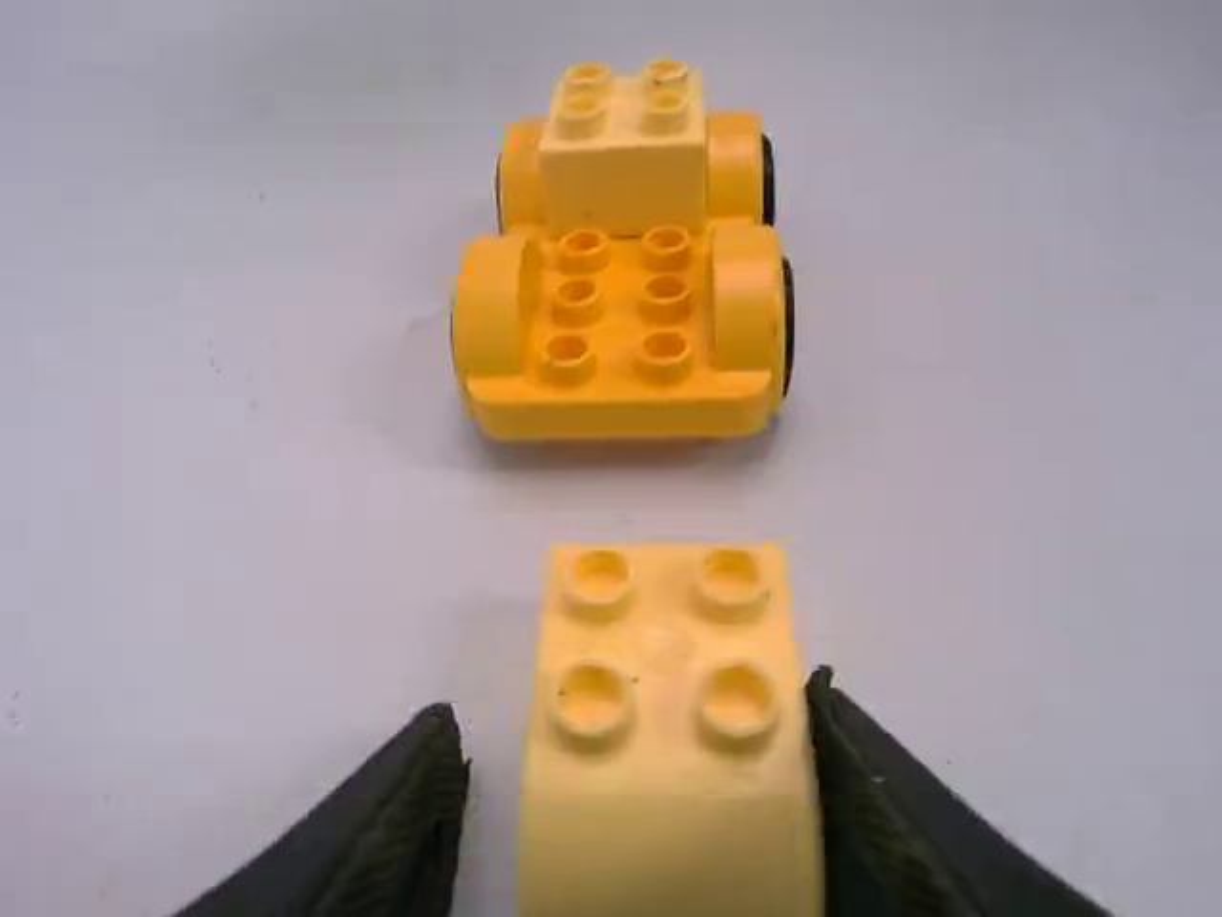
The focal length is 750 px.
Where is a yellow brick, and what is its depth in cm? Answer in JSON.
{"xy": [625, 138], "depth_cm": 13.9}
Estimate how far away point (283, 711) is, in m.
0.11
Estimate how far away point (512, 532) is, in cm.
12.9
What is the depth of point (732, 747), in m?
0.08
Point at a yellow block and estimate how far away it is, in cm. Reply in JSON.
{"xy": [673, 801], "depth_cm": 7.7}
